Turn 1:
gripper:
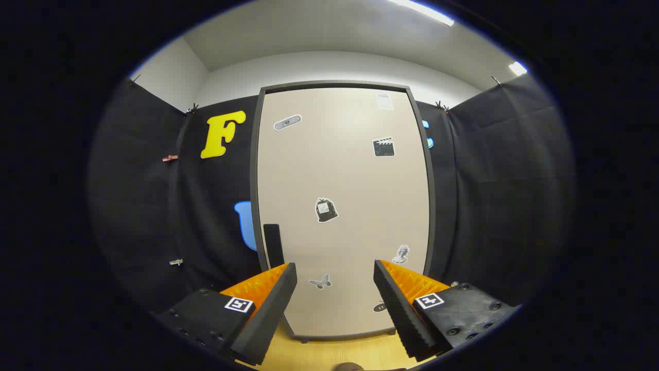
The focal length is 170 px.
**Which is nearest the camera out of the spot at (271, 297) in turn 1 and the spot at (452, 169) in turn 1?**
spot at (271, 297) in turn 1

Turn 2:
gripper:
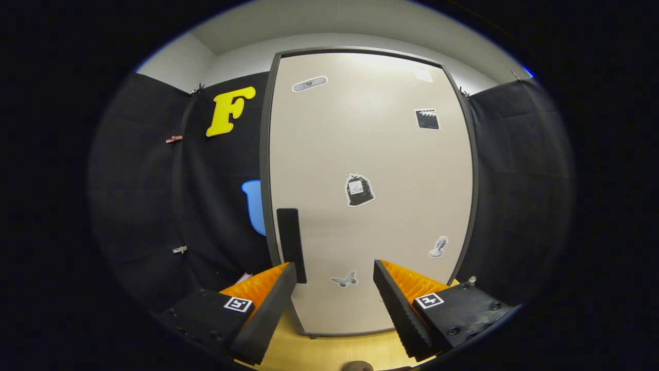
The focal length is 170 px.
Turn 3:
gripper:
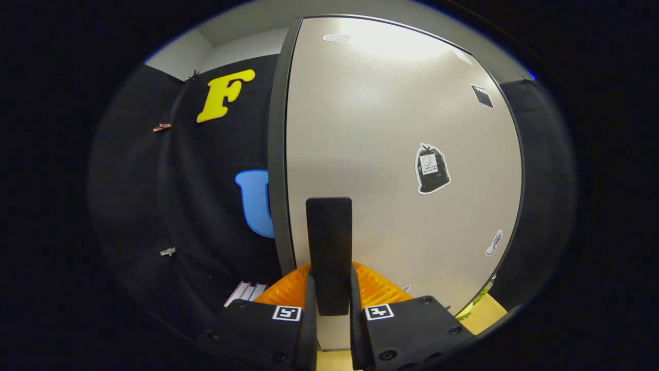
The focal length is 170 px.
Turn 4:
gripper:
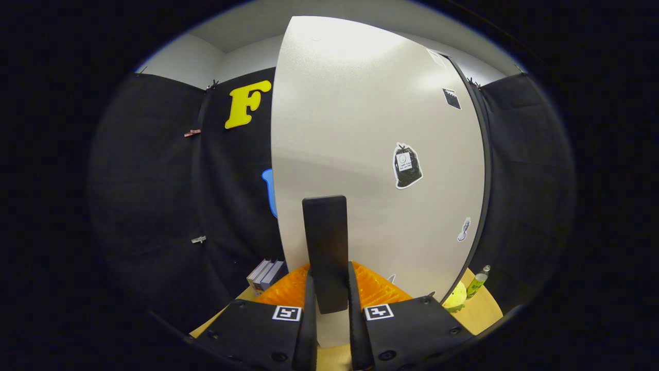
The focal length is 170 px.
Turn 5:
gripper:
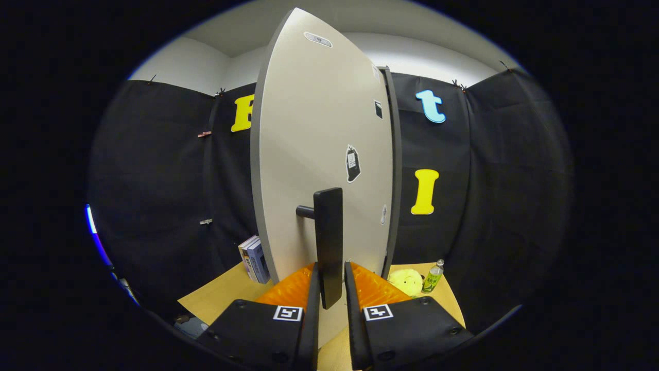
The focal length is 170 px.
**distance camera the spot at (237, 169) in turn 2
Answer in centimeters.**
40.2

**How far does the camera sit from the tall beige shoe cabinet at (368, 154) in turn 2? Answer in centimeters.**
22.5

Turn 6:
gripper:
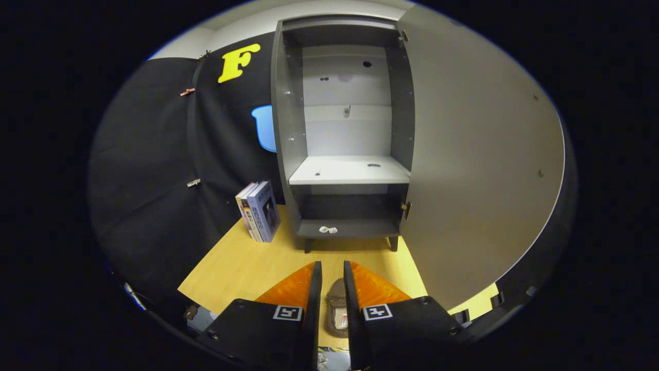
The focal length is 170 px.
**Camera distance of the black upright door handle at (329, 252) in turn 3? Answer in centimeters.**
10.3

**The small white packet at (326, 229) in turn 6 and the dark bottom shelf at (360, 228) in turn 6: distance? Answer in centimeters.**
4.8

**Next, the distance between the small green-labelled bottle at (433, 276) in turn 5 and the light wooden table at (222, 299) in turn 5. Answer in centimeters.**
39.7

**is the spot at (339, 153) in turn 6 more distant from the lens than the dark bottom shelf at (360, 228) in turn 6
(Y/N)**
Y

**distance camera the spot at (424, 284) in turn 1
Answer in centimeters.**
8.8

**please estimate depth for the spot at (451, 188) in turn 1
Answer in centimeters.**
73.1

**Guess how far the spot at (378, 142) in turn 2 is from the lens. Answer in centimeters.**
22.4

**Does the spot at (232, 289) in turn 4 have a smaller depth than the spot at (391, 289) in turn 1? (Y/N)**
N

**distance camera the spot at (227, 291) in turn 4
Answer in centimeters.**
32.7

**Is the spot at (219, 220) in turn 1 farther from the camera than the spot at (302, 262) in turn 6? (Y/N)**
Y

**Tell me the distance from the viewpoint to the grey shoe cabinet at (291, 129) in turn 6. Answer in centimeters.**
20.0

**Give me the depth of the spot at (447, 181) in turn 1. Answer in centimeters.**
72.8

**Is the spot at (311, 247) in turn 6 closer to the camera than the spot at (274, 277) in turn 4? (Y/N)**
N

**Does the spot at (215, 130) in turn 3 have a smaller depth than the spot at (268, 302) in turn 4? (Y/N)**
N

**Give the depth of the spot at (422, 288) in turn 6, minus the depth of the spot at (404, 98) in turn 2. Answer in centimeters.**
-4.7

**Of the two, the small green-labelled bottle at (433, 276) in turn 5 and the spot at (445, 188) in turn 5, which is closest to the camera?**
small green-labelled bottle at (433, 276) in turn 5

